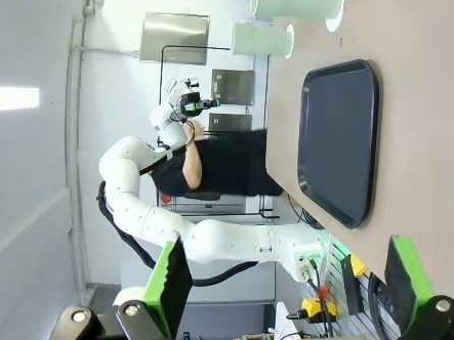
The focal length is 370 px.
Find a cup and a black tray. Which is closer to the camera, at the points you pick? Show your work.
Cup: pixel (260, 41), depth: about 94.3 cm
Black tray: pixel (337, 133), depth: about 65.0 cm
Depths: 65.0 < 94.3
Closer: black tray
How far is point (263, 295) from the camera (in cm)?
469.5
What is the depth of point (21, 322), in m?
2.409
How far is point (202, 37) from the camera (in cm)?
417.5
